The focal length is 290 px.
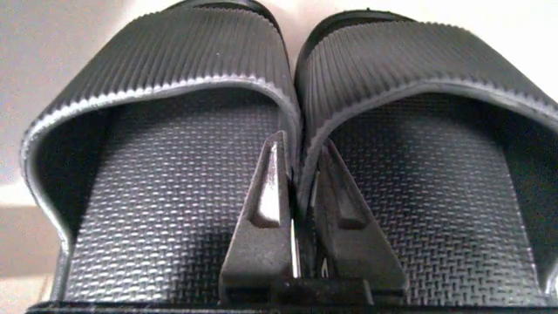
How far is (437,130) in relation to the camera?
0.24 meters

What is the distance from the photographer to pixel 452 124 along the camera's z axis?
0.23 metres

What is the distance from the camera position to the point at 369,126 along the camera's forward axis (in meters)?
0.23

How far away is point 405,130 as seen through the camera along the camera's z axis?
0.23 metres

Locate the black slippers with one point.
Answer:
[174, 104]
